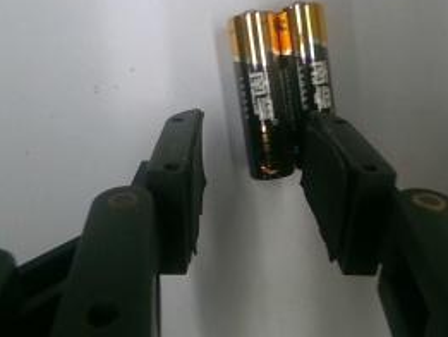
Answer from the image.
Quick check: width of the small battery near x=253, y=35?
0.012 m
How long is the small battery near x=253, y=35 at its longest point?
0.048 m
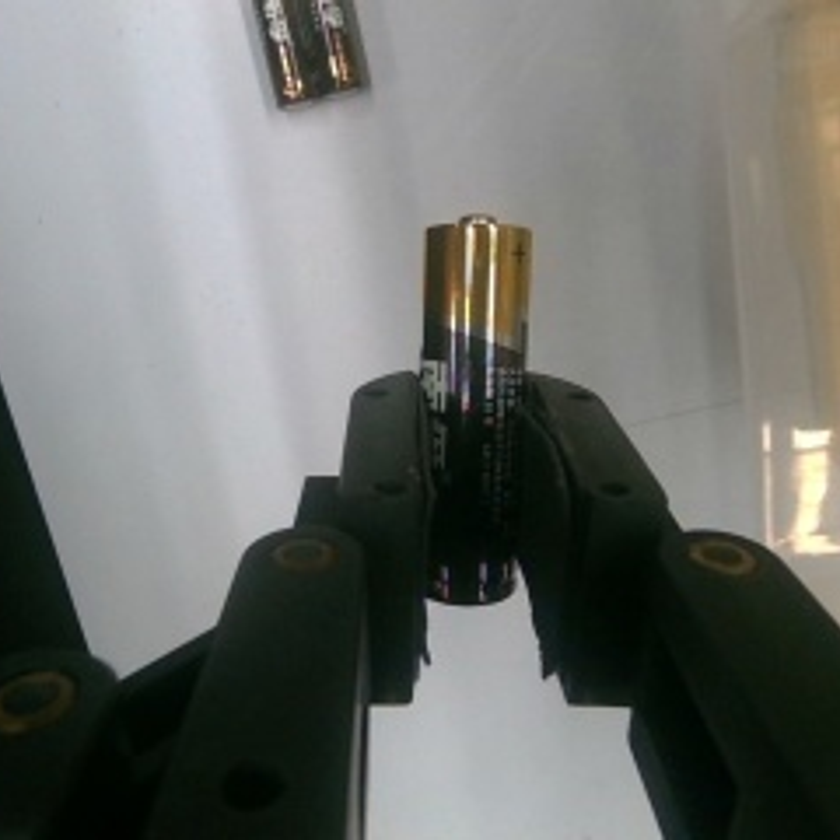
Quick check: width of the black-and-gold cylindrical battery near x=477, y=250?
0.012 m
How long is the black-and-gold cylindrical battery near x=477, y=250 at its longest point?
0.052 m
